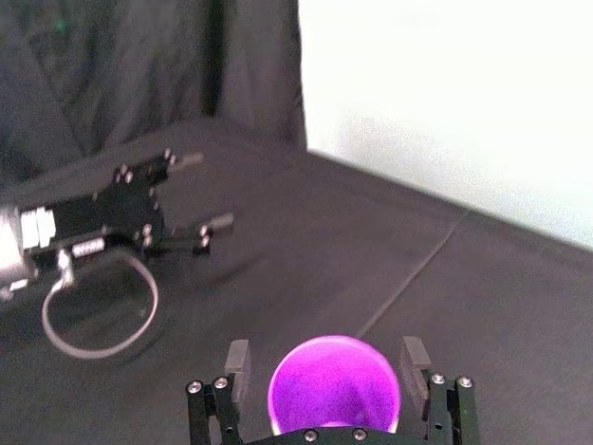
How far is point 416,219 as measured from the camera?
455mm

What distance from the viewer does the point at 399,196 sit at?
49.5cm

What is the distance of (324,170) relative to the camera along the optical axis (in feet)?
1.863

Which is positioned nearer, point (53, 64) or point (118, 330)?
point (118, 330)

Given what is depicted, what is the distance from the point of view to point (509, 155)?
2.164ft

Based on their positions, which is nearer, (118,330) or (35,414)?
(35,414)

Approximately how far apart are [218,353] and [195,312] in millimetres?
57

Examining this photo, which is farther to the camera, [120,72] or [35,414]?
[120,72]

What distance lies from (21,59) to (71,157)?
166 millimetres

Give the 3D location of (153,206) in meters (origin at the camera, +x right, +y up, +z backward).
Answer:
(-0.115, 0.013, -0.302)

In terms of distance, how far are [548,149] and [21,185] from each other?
34.40 inches

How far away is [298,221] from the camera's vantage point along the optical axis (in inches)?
18.59

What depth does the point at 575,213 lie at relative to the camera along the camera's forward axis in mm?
628

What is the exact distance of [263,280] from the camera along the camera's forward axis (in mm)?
395

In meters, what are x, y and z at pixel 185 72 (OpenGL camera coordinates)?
(-0.217, 0.294, -0.737)

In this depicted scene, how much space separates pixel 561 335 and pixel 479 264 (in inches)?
3.84

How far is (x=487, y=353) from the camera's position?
0.305 metres

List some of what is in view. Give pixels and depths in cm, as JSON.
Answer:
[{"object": "purple cup", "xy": [331, 391], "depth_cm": 23.0}]
